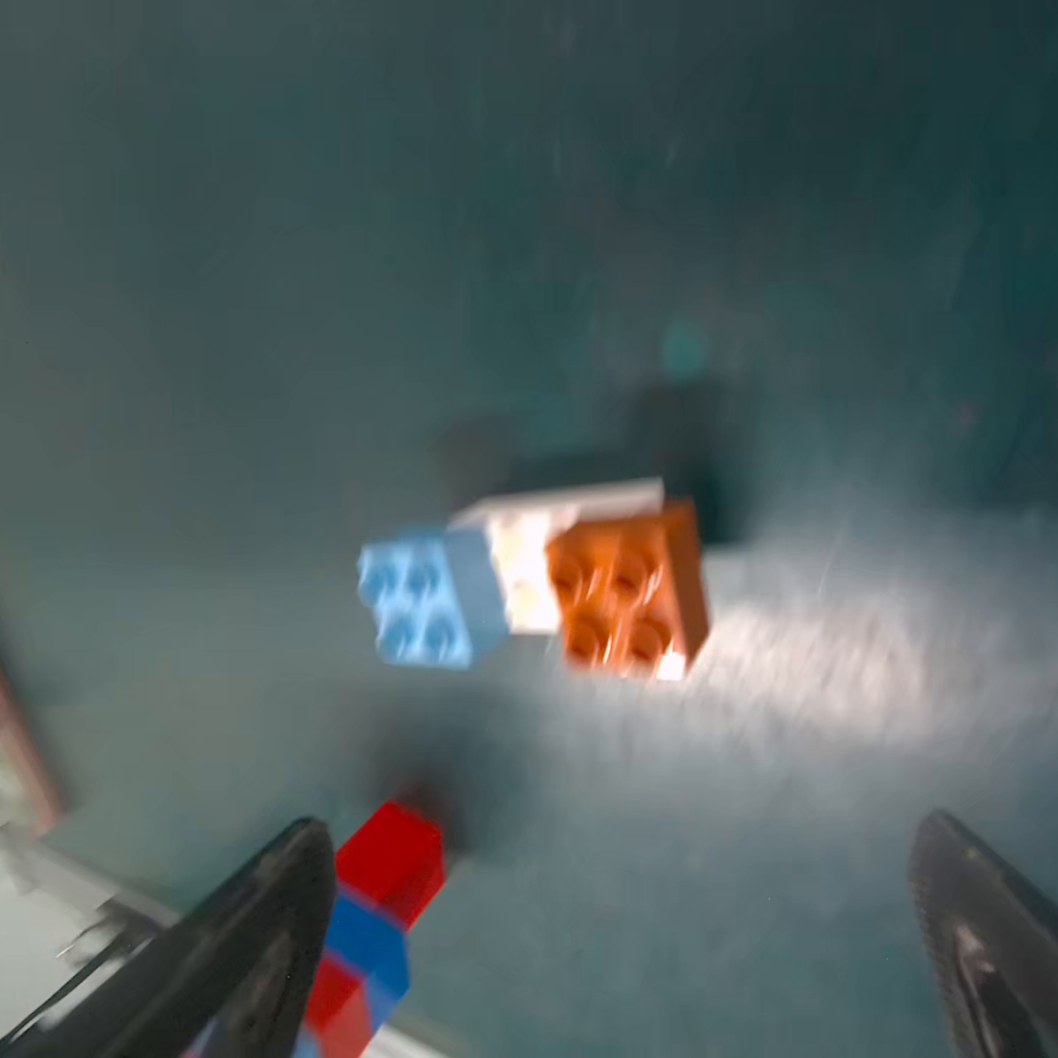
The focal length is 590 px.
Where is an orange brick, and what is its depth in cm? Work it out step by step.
Location: (626, 563)
Edge pixels: (560, 607), (702, 584)
Size in the image = √((702 - 560)² + (607 - 584)²) = 144 px
Actual size ≈ 3.4 cm
Distance from the camera = focal length · actual size / size in the image = 590 · 3.4 / 144 = 13.9 cm
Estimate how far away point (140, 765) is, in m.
0.378
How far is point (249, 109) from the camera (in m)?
0.188
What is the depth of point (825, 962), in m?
0.187
